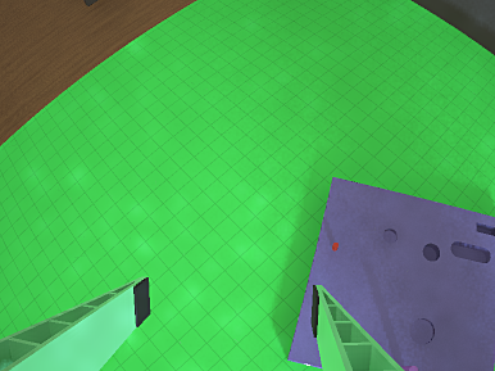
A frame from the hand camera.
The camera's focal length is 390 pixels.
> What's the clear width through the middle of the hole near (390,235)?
11 millimeters
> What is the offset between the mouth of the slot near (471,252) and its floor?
8 millimeters
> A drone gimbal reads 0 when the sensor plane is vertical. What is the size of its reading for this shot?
63 deg
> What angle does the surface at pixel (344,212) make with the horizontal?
0 deg
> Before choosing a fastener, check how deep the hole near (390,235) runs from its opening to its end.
4 millimeters
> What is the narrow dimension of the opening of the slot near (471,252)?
13 millimeters
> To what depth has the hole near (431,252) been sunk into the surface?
8 millimeters
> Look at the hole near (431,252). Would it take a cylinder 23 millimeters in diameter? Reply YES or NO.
NO
